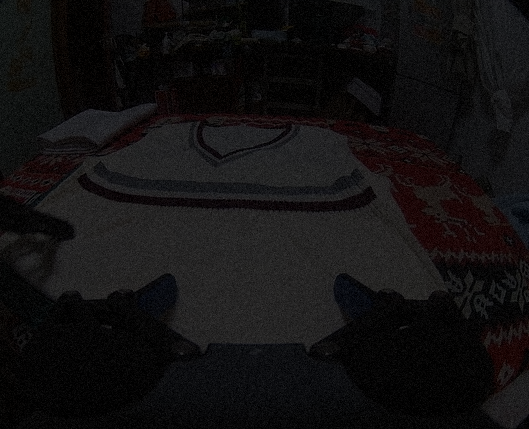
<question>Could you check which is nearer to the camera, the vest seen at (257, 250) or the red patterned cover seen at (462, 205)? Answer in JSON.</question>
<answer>{"result": "vest"}</answer>
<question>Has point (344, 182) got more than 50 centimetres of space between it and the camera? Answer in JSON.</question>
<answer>{"result": false}</answer>
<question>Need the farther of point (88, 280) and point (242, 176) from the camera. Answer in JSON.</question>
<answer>{"result": "point (242, 176)"}</answer>
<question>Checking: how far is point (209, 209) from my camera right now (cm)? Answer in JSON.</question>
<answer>{"result_cm": 21.8}</answer>
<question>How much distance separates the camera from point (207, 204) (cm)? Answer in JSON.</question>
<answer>{"result_cm": 22.7}</answer>
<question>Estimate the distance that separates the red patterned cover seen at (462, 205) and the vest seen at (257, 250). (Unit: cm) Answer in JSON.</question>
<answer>{"result_cm": 29.0}</answer>
